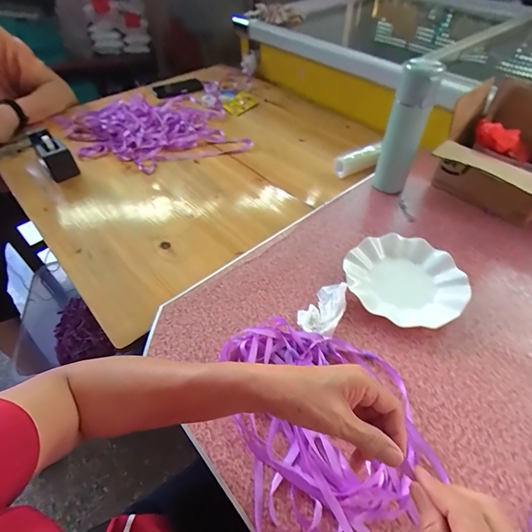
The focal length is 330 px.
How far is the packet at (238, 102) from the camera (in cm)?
103.4
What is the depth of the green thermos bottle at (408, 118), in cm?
64.0
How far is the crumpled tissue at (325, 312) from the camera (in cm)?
51.5
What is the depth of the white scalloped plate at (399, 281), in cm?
54.6
